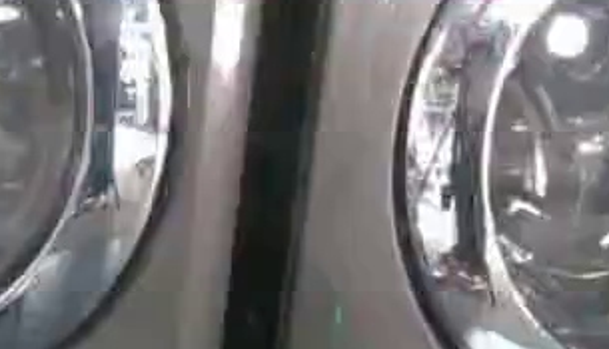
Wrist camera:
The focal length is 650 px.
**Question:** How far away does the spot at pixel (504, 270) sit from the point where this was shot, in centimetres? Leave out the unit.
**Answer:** 71.3

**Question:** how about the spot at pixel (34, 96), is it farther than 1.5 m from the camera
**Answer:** No.

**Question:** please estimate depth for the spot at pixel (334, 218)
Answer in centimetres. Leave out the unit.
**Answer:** 70.4

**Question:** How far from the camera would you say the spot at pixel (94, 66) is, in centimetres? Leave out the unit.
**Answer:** 58.3

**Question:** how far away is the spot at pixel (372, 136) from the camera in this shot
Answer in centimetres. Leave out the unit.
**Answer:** 70.5

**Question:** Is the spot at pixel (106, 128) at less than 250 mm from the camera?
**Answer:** No.

